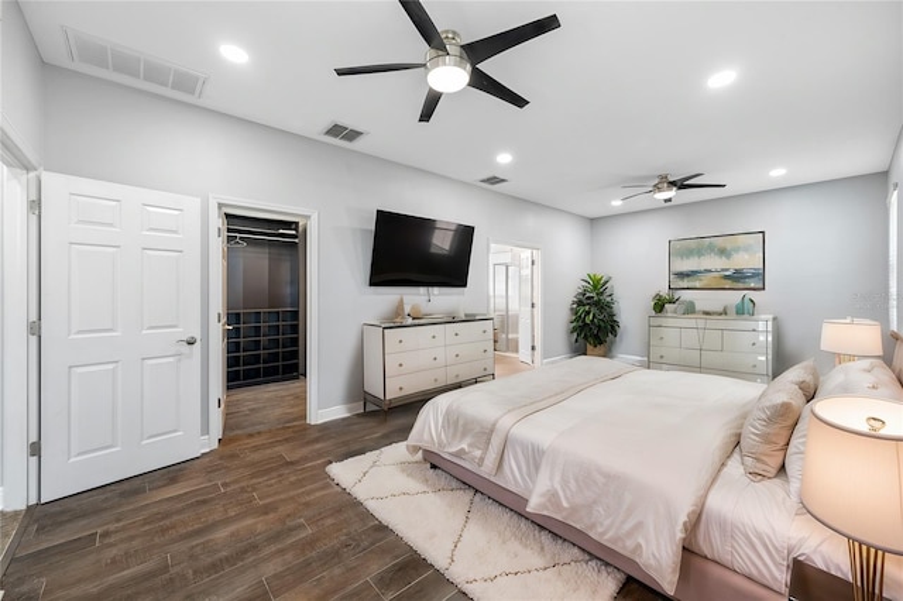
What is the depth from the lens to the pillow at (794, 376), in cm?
198.1
